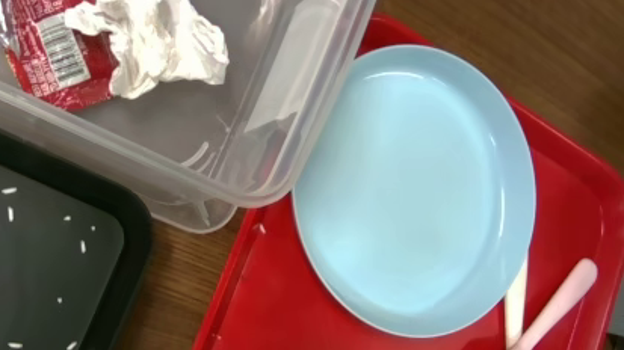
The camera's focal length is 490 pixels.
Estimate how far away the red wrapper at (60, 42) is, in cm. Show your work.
Actual span ≈ 4.2 cm
Edges: (18, 42), (108, 42)
Apparent span = 108 - 18 = 90 px
Distance = focal length · actual span / apparent span = 490 · 4.2 / 90 = 22.9 cm
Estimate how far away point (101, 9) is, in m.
0.233
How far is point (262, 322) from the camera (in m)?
0.293
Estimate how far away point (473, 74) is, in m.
0.322
